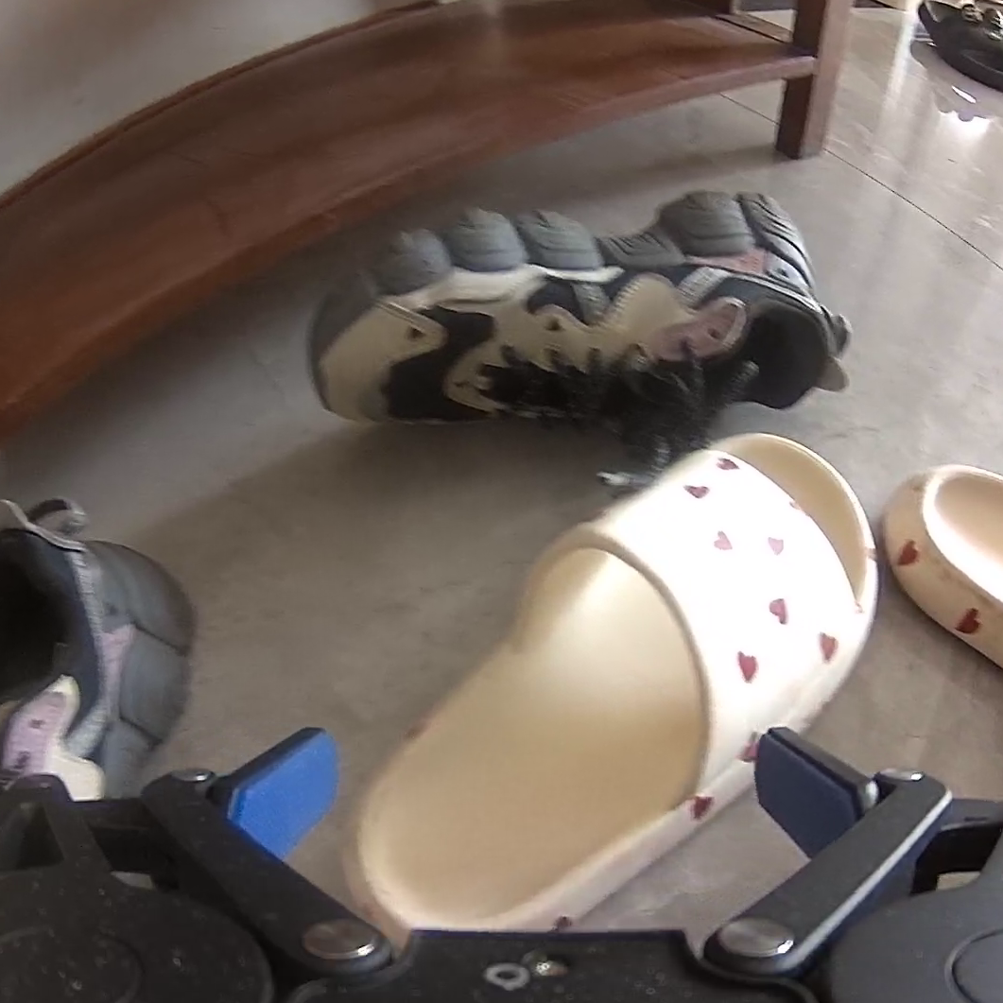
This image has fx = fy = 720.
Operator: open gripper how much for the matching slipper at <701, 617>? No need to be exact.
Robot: Roughly 0.10 m
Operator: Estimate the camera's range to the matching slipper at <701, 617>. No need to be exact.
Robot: Roughly 0.20 m
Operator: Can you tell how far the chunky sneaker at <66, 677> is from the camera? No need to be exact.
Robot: Roughly 0.20 m
